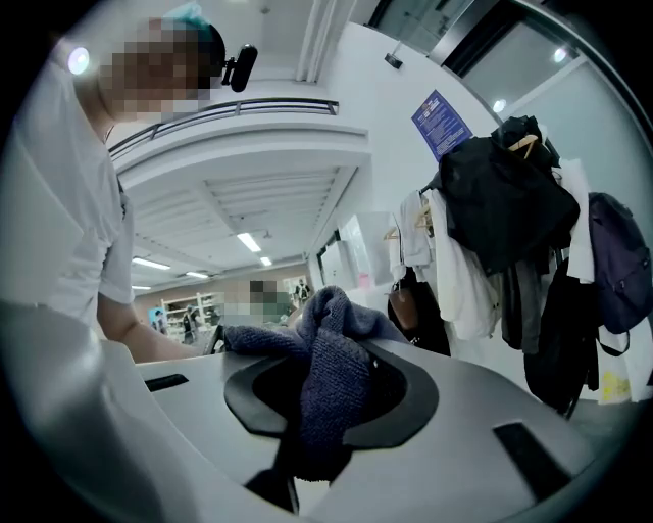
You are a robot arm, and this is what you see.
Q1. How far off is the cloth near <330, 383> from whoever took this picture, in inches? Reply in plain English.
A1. The distance from the camera to the cloth near <330, 383> is 2.8 inches.

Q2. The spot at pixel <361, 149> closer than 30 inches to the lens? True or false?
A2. false

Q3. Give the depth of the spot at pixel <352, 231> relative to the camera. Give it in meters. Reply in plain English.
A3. In this image, the depth of the spot at pixel <352, 231> is roughly 1.466 meters.

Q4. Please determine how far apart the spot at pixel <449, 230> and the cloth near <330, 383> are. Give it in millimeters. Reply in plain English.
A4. The spot at pixel <449, 230> and the cloth near <330, 383> are 693 millimeters apart.

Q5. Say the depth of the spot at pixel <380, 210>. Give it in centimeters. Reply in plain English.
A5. The estimated depth of the spot at pixel <380, 210> from the camera is 152.6 centimeters.

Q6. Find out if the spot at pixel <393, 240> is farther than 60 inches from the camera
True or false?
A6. false

